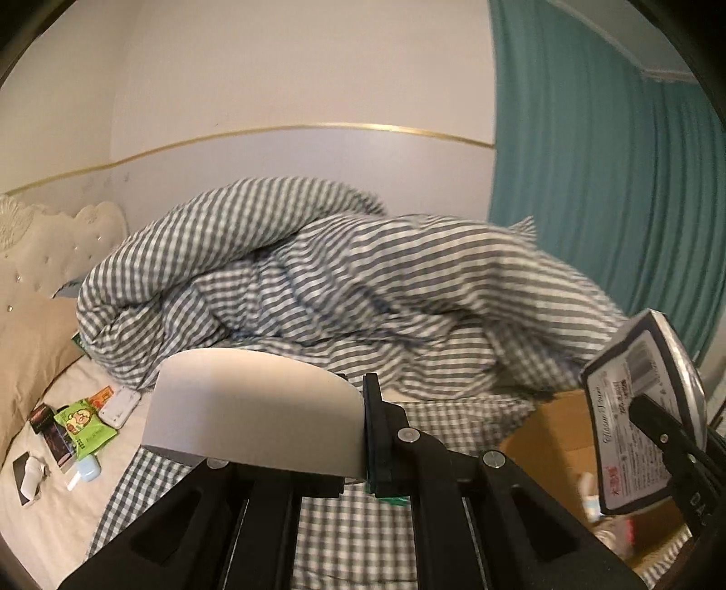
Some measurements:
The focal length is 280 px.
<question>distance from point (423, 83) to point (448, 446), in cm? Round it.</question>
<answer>~135 centimeters</answer>
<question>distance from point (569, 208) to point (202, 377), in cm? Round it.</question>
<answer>~189 centimeters</answer>
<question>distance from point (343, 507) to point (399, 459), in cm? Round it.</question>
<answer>~34 centimeters</answer>
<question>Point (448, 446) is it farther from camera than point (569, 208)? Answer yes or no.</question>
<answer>no</answer>
